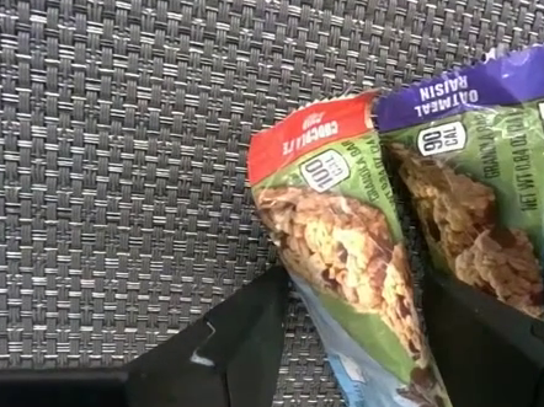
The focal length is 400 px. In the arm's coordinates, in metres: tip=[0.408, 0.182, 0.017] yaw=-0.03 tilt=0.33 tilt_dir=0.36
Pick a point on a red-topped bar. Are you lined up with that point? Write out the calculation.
Red-topped bar: pixel (345, 255)
Spot straight below the gripper: (355, 284)
Error right in the picture ≈ -0.013 m
Error up in the picture ≈ 0.019 m
Picture right, in the arm's axes = (cos(yaw), sin(yaw)) = (cos(-0.03), sin(-0.03)) = (1.000, -0.030)
Picture up, in the arm's axes = (-sin(yaw), cos(yaw)) = (0.030, 1.000)
Move = error right · picture right + error up · picture up = -0.013 · (1.000, -0.030) + 0.019 · (0.030, 1.000) = (-0.012, 0.019) m
Target = tip + move = (0.408, 0.182) + (-0.012, 0.019) = (0.396, 0.201) m
Length of the move = √((-0.012)² + 0.019²) = 0.022 m
Lined up (within 0.02 m)? 0.022 ≥ 0.02, so no
